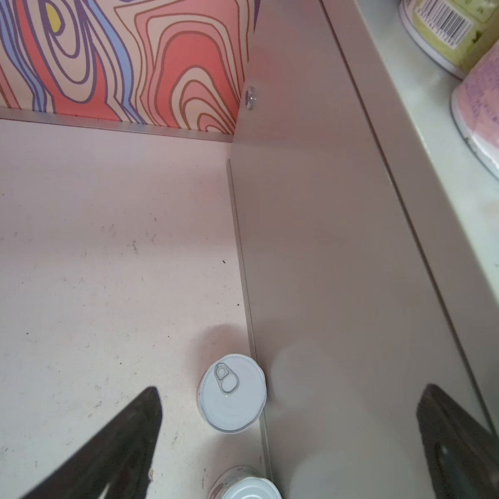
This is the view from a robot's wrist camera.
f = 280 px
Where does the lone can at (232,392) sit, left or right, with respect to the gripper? left
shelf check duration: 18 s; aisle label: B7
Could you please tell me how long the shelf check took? 18 s
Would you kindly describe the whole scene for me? A pale, slightly marked shelf surface runs alongside a grey panel, with metal cans near the bottom of the view and dark gripper fingers at the lower edges. At the top left is a panel with a wavy pattern in red, blue, purple and cream. Parts of a yellow-green container with a barcode and a pink container can be seen on a ledge at the top right.
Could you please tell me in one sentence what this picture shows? It shows a view past two dark gripper fingers onto a pale shelf with metal cans, beside a grey panel and a colorful swirl-patterned surface.
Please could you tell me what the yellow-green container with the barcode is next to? It is next to a pink container.
